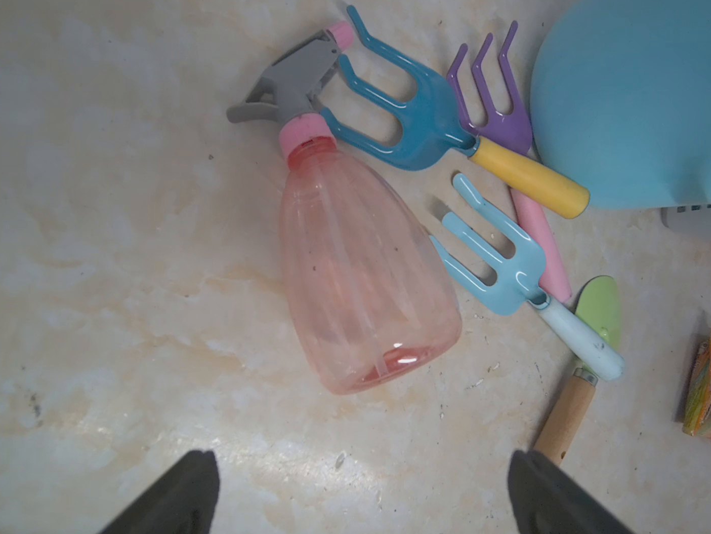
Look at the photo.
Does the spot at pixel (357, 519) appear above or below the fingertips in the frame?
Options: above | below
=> below
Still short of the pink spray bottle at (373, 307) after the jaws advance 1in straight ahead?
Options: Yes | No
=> Yes
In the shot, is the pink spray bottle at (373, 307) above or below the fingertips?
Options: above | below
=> above
